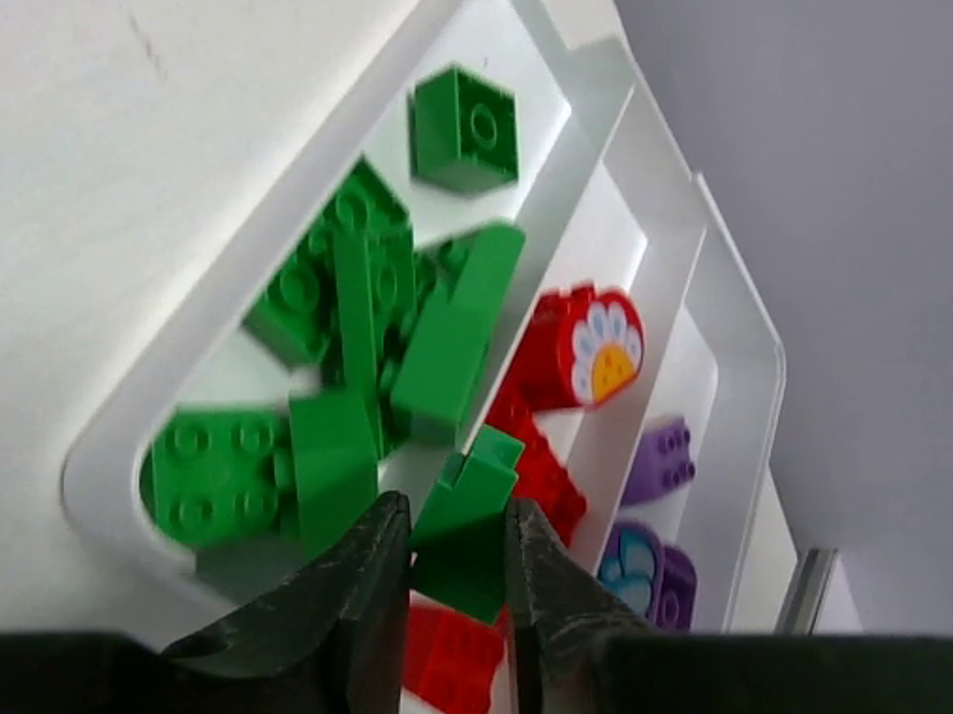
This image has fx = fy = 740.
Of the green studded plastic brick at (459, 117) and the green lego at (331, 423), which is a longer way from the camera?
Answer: That's the green studded plastic brick.
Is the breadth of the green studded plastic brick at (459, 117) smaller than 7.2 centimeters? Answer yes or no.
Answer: yes
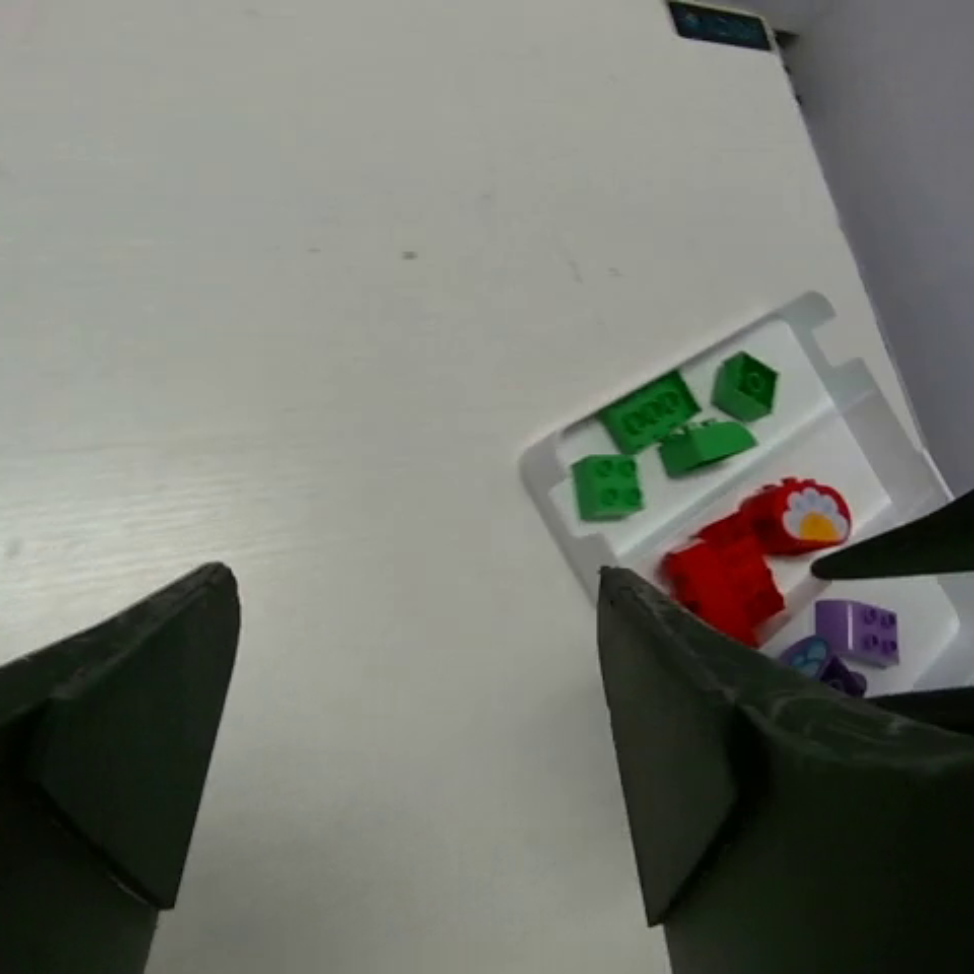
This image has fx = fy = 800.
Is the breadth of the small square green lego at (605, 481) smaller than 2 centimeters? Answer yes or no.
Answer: no
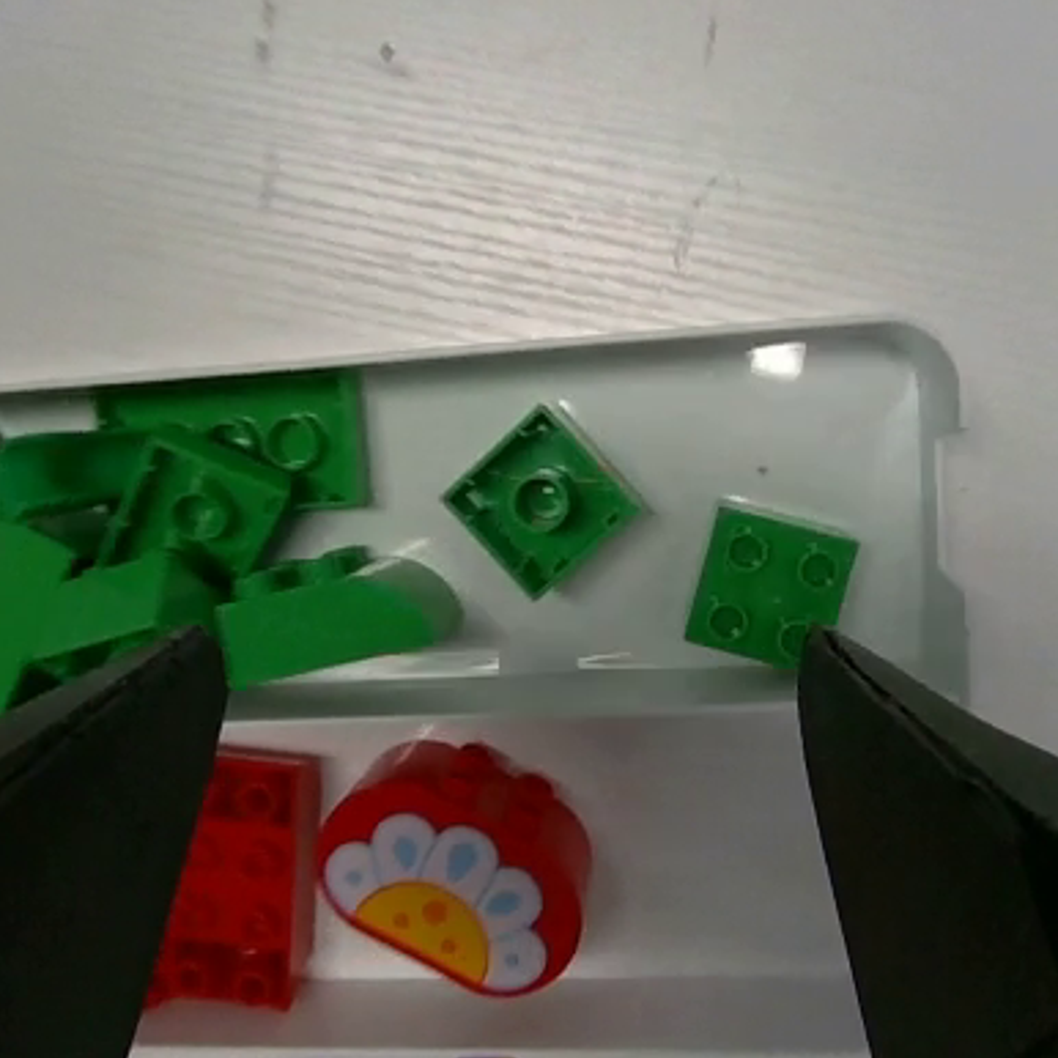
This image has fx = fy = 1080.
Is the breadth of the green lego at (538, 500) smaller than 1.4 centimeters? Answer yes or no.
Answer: no
